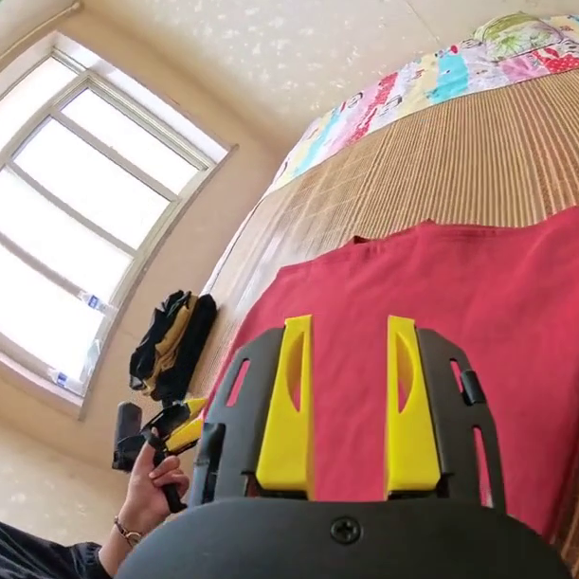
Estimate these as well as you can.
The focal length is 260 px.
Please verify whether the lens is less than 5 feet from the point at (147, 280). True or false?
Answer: False
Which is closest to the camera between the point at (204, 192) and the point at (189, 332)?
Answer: The point at (189, 332)
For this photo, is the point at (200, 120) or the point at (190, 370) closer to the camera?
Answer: The point at (190, 370)
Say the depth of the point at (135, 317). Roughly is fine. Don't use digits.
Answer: Six feet
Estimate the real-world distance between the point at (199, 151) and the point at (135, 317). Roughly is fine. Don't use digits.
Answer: Five feet
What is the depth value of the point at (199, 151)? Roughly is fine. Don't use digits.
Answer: Seven feet
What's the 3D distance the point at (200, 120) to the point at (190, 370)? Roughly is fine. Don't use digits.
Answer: Seven feet
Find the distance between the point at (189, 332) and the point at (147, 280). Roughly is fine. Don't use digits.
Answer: Four feet
